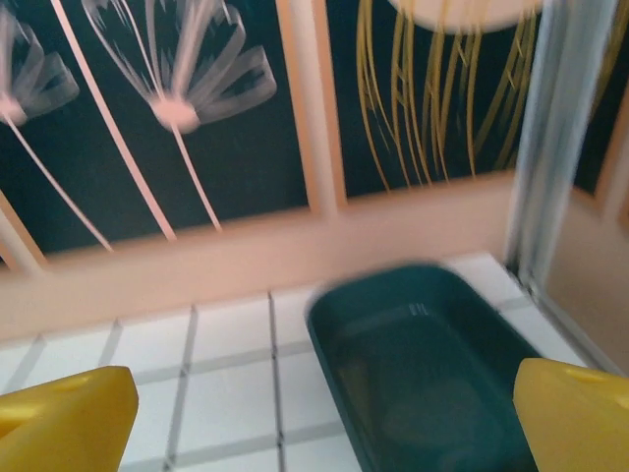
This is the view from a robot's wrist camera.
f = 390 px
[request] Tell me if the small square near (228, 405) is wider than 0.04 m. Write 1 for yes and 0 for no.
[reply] 1
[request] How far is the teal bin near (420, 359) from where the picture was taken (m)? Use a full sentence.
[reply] The estimated depth of the teal bin near (420, 359) from the camera is 0.393 m.
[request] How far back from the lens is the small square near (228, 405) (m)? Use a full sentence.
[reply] The small square near (228, 405) has a depth from the camera of 0.381 m.
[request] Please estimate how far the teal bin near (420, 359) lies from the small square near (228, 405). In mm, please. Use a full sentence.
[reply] The actual distance between the teal bin near (420, 359) and the small square near (228, 405) is close to 197 mm.
